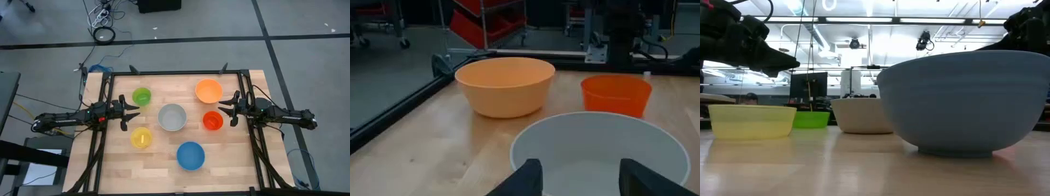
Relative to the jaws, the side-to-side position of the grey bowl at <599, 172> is 0.040 m to the right.
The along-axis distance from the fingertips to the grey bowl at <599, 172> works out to 0.224 m.
